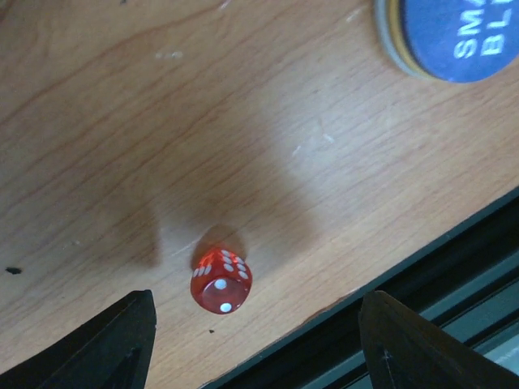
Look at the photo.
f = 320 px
To move the blue-purple disc located at (x=453, y=36) toward the middle of the image, do I slide it left or right? -> Left
Picture a shutter sliding up over the image from the bottom. Which gets covered first: the small red die located at (x=220, y=286) or the blue-purple disc located at (x=453, y=36)? -> The small red die
Which sits closer to the frame's right border: the small red die located at (x=220, y=286) or the blue-purple disc located at (x=453, y=36)? -> The blue-purple disc
